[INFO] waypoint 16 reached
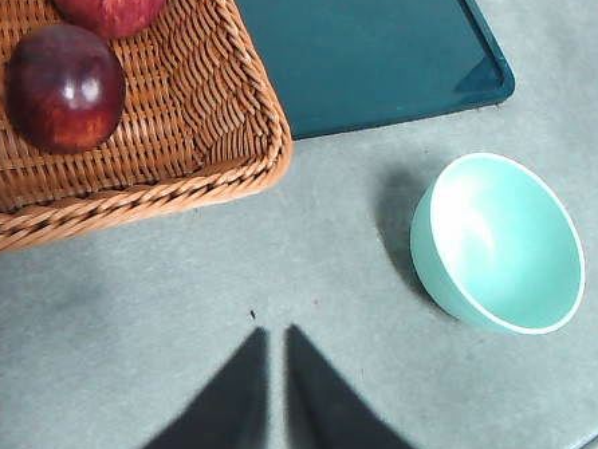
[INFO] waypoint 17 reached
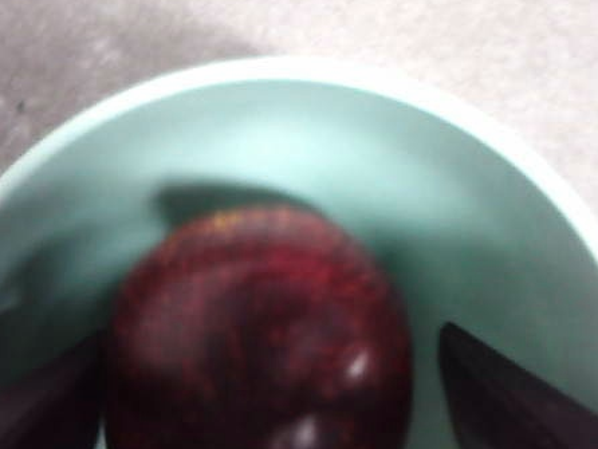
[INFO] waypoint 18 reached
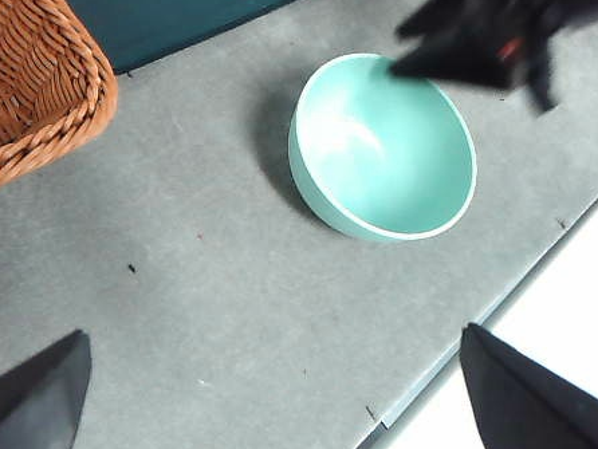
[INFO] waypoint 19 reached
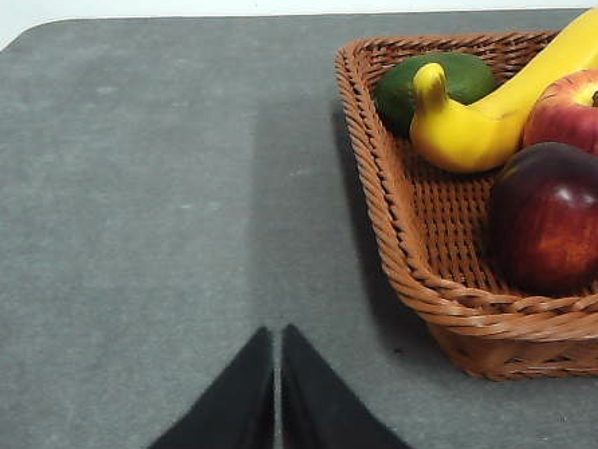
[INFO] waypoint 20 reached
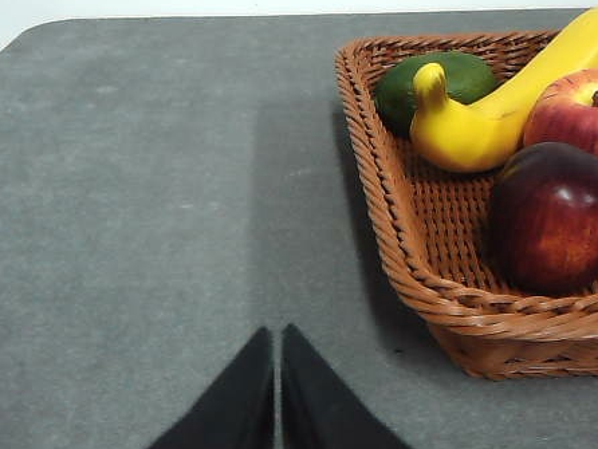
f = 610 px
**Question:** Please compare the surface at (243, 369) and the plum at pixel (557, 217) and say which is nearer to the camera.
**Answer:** The surface at (243, 369).

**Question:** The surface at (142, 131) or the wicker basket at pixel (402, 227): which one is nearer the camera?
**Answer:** The wicker basket at pixel (402, 227).

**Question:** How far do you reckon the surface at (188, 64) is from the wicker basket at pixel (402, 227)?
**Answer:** About 39.0 cm.

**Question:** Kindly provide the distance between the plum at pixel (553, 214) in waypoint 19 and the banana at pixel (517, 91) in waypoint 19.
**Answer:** About 13.4 cm.

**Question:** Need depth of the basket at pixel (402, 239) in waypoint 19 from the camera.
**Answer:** About 24.3 cm.

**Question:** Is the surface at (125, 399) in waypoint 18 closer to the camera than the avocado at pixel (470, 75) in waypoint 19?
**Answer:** Yep.

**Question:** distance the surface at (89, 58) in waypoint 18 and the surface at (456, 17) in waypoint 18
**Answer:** About 21.8 cm.

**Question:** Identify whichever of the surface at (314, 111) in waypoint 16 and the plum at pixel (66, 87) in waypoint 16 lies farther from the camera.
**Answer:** The surface at (314, 111) in waypoint 16.

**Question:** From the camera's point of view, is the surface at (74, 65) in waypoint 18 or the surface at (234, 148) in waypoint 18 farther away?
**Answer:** The surface at (234, 148) in waypoint 18.

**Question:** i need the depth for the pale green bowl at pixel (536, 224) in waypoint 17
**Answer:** About 11.0 cm.

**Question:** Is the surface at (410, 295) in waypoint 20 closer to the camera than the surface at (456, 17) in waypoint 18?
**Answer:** Yep.

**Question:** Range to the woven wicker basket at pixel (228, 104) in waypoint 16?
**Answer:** About 35.5 cm.

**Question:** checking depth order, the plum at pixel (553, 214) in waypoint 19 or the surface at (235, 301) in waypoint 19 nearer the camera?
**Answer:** The plum at pixel (553, 214) in waypoint 19.

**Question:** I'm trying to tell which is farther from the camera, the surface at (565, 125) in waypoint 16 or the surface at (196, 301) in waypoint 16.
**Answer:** The surface at (565, 125) in waypoint 16.

